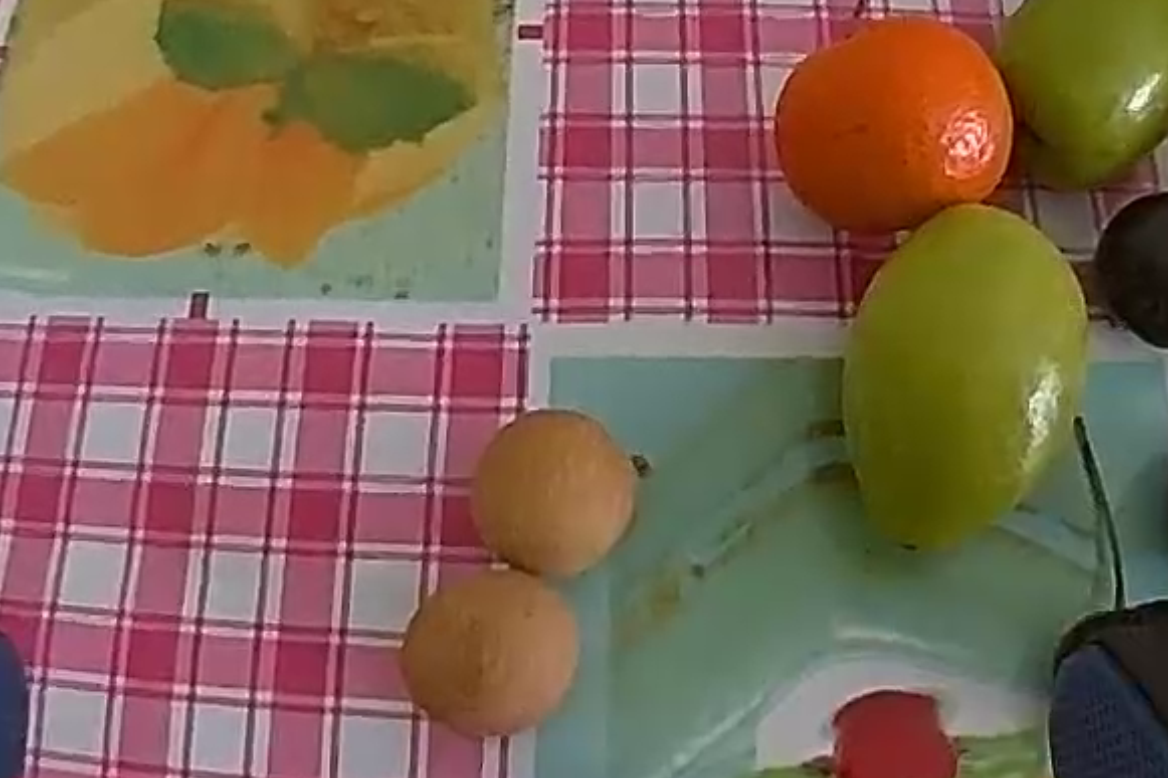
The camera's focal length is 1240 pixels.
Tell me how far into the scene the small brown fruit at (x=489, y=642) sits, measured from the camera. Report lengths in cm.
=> 17.2 centimeters or so.
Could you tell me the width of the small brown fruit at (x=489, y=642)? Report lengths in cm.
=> Roughly 2.5 centimeters.
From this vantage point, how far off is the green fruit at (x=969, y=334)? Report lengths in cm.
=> Roughly 17.4 centimeters.
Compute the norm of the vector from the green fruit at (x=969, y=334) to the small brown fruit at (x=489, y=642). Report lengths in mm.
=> approx 83 millimeters
